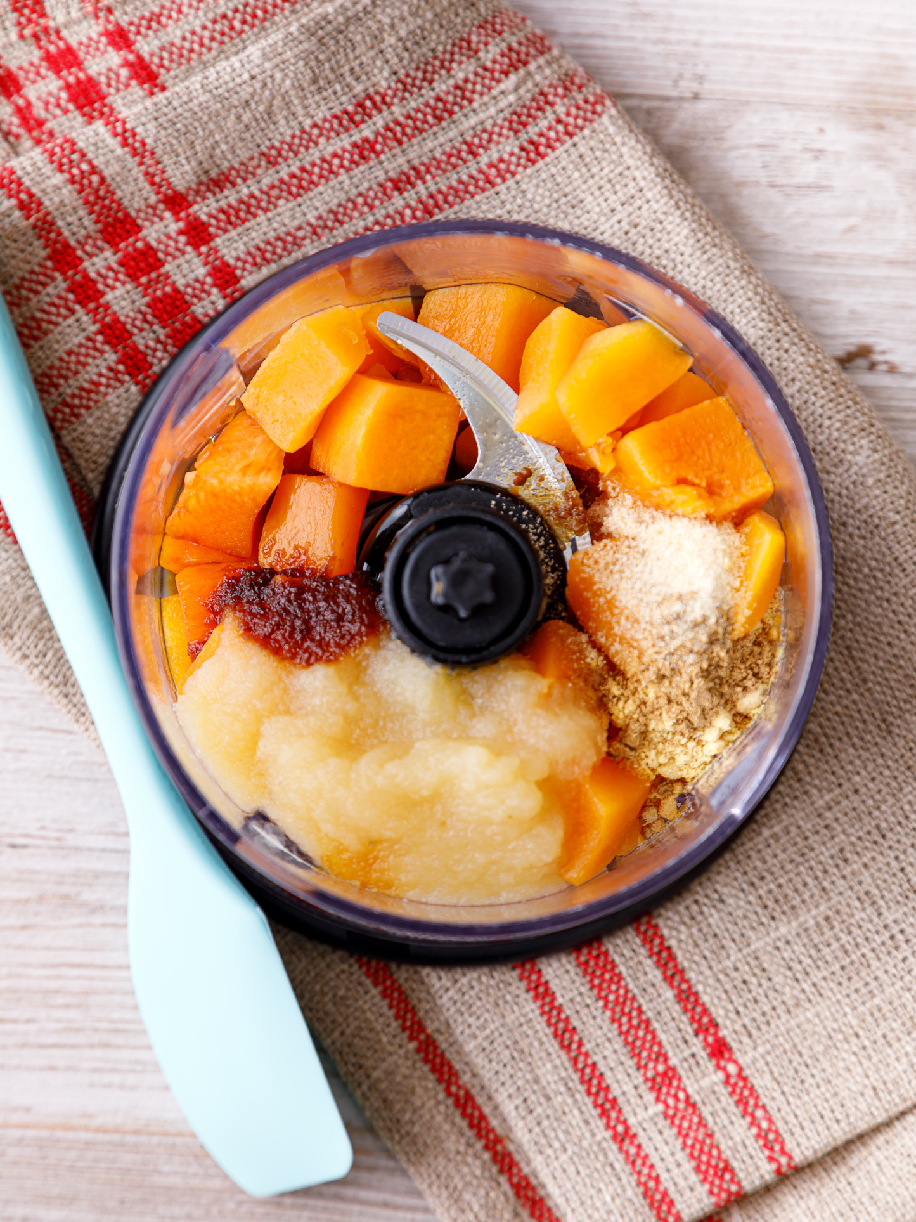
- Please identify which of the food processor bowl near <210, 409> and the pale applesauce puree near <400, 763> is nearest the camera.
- The pale applesauce puree
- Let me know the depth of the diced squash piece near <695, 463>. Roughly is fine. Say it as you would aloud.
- Nine inches
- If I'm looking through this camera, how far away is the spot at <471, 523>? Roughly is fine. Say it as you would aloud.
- Nine inches
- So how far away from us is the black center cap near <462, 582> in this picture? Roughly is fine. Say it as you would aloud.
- Nine inches
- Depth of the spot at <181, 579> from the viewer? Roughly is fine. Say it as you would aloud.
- Ten inches
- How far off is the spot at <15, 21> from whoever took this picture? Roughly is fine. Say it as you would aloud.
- Eleven inches
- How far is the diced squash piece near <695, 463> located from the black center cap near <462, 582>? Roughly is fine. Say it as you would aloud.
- Two inches
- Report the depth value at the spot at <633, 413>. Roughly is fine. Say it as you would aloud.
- Nine inches
